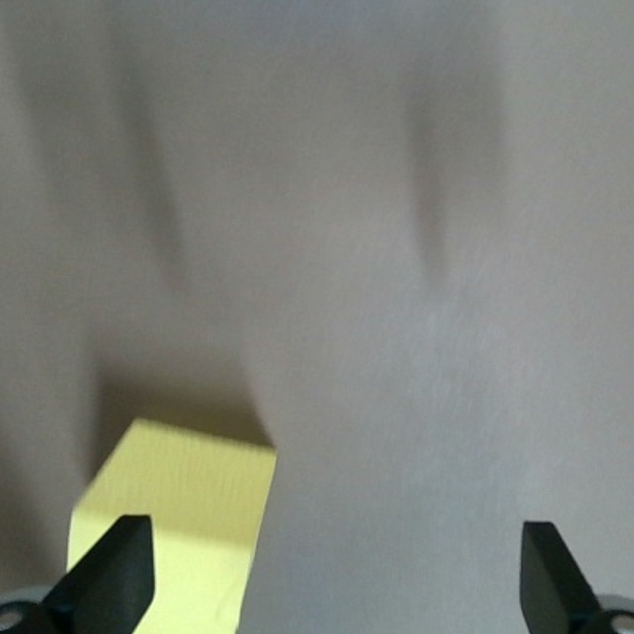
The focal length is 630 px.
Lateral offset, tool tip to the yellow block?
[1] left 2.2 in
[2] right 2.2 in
1
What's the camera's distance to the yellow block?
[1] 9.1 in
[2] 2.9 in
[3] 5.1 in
1
